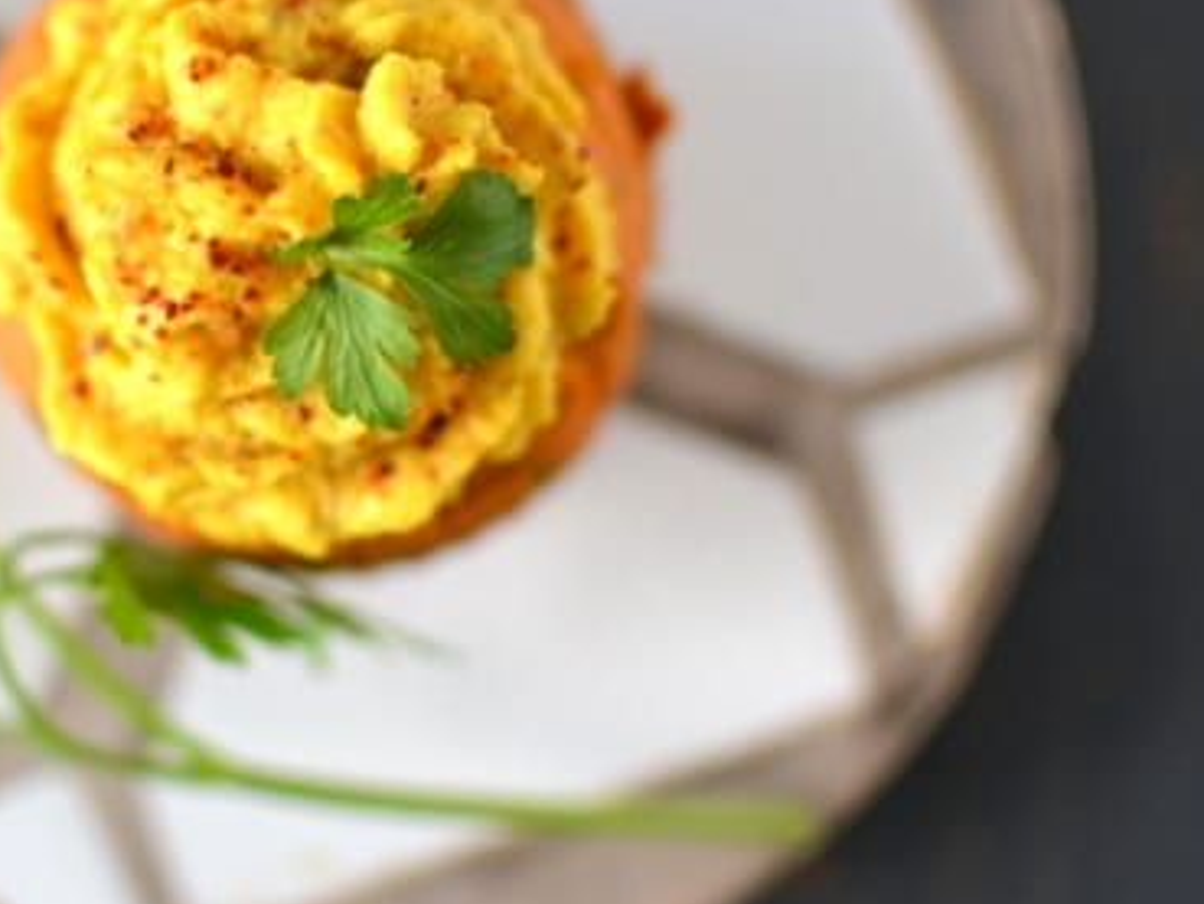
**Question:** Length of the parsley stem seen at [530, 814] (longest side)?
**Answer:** 0.076 meters

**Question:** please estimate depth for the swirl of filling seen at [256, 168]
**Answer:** 0.335 meters

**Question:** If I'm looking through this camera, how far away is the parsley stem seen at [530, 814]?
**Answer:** 0.406 meters

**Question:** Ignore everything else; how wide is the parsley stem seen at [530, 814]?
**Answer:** 0.003 meters

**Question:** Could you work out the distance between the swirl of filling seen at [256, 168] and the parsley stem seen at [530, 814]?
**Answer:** 0.107 meters

